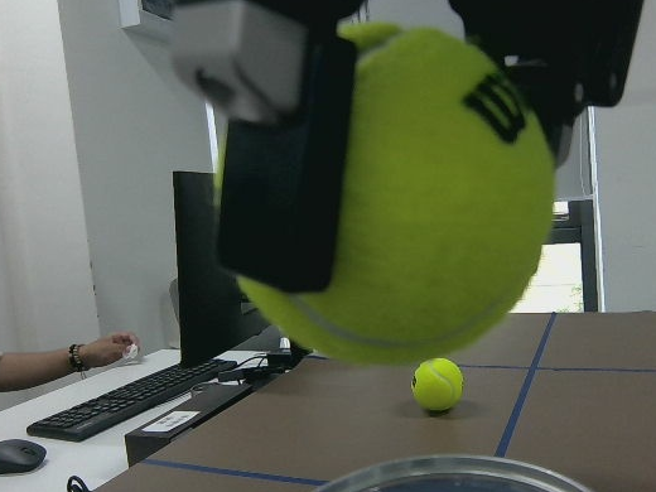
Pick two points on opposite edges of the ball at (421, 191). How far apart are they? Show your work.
Real size ≈ 7.2 cm
Edges: (353, 360), (479, 49)
Size in the image = √((479 - 353)² + (360 - 49)²) = 336 px
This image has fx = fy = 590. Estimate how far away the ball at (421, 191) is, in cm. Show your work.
Depth = focal length × real size / size in the image = 590 × 7.2 / 336 = 12.6 cm
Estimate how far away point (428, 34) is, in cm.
11.7
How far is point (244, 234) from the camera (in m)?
0.110
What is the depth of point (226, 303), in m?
1.045
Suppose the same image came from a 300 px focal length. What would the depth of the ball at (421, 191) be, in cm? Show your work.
Depth = focal length × real size / size in the image = 300 × 7.2 / 336 = 6.4 cm
